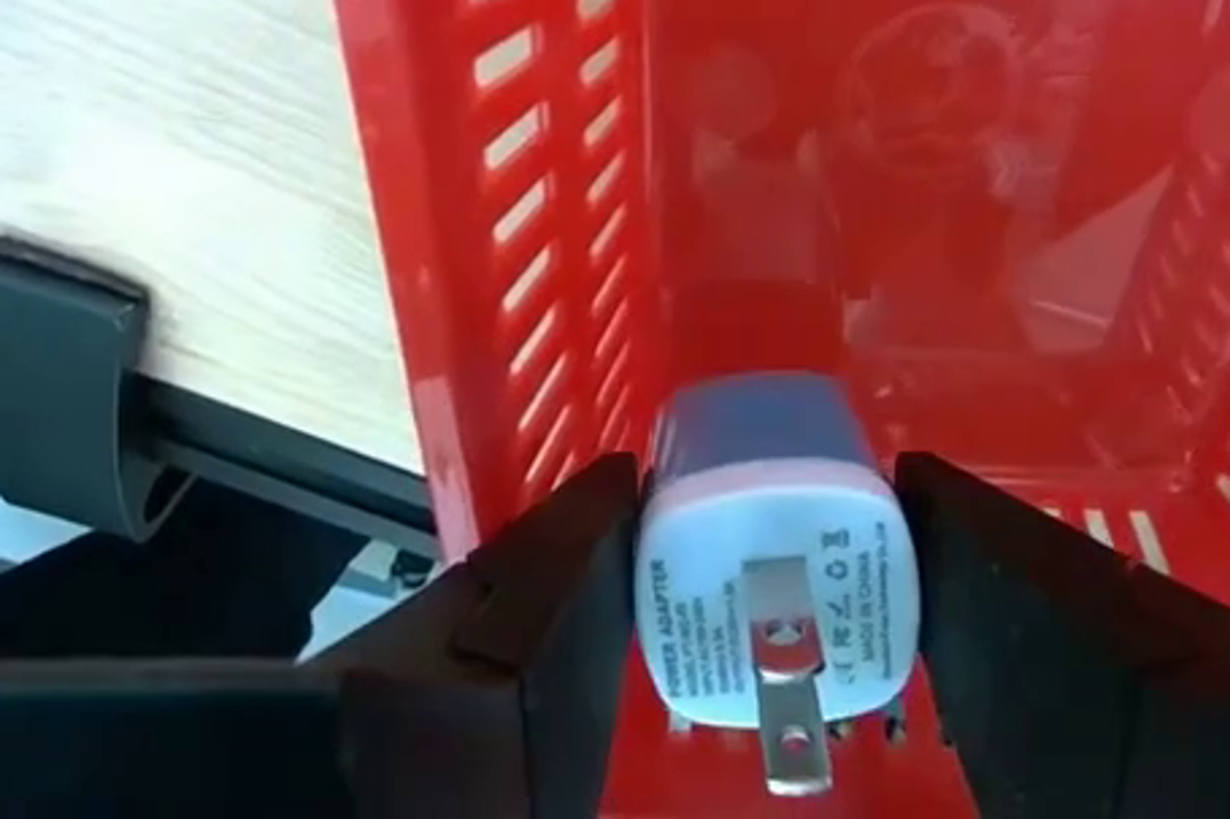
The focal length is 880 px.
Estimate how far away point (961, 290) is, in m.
0.137
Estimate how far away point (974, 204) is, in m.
0.128
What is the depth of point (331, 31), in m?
0.117
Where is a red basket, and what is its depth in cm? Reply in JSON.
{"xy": [1034, 131], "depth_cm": 12.2}
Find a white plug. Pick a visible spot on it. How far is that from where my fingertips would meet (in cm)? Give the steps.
Where the fingertips would meet: pixel (762, 488), depth ≈ 10.9 cm
White plug: pixel (774, 560), depth ≈ 8.4 cm
Ahead = object depth − fingertip depth = 8.4 − 10.9 = -2.5 cm
Right of the fingertips ≈ -0.1 cm
Down from the fingertips ≈ 0.3 cm
Distance = √(ahead² + right² + down²) = √((-2.5)² + (-0.1)² + 0.3²) = 2.5 cm
